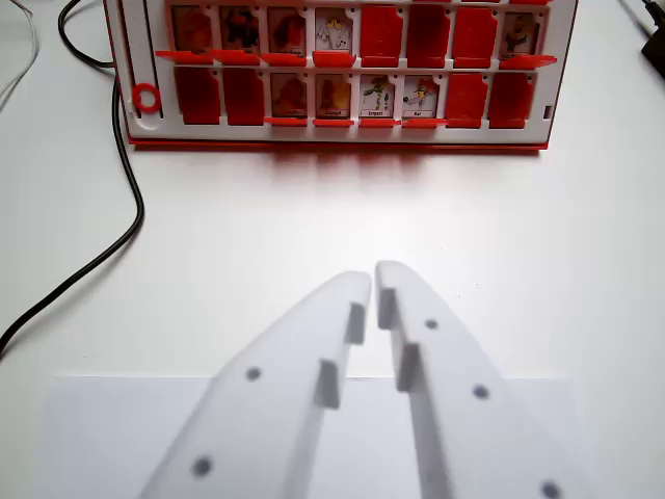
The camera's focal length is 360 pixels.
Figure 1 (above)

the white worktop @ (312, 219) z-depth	25 cm.
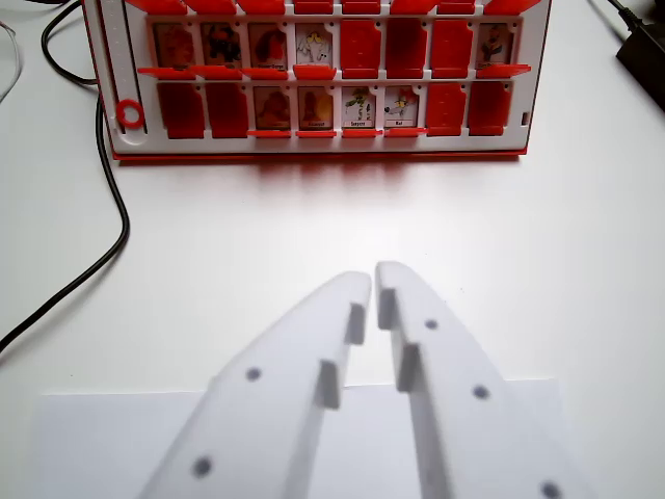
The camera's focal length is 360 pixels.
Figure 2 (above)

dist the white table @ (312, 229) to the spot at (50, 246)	17 cm.
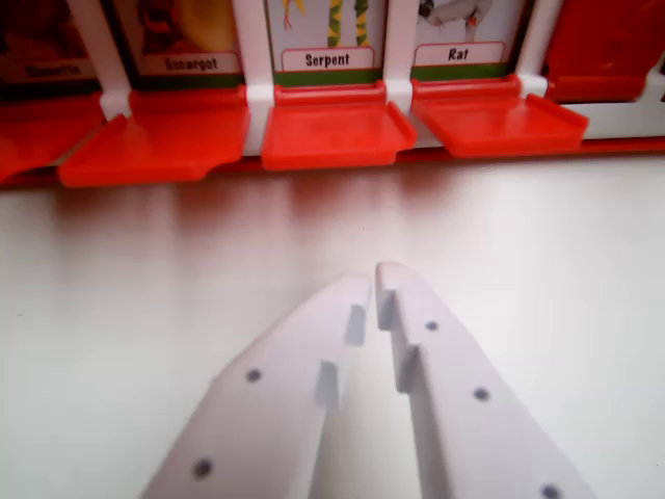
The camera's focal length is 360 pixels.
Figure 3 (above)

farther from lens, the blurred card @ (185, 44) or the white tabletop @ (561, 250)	The white tabletop.
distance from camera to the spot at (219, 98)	8 cm.
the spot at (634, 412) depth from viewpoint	10 cm.
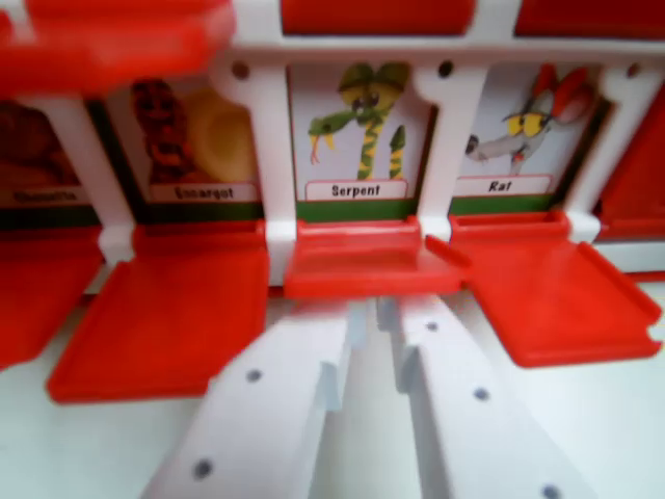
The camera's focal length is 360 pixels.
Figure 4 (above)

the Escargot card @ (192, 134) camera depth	6 cm.
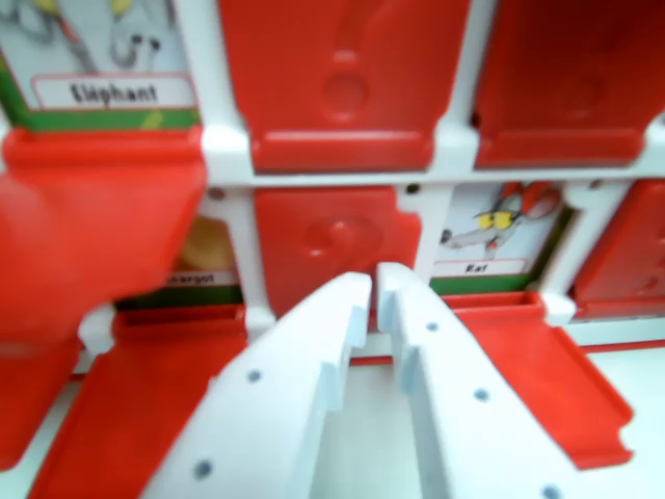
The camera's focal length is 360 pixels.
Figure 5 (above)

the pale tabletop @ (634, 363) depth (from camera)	10 cm.
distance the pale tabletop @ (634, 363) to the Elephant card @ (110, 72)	13 cm.
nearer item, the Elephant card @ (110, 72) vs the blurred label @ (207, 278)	The Elephant card.
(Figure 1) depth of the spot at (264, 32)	24 cm.
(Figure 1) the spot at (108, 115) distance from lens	28 cm.
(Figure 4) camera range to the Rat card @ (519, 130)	7 cm.
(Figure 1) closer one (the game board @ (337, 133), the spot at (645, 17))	The game board @ (337, 133).
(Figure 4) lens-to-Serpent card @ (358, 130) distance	7 cm.
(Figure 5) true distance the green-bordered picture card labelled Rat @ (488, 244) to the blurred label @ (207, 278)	6 cm.
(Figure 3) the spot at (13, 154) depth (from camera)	6 cm.
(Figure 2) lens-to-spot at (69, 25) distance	33 cm.
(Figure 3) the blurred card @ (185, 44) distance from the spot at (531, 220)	10 cm.
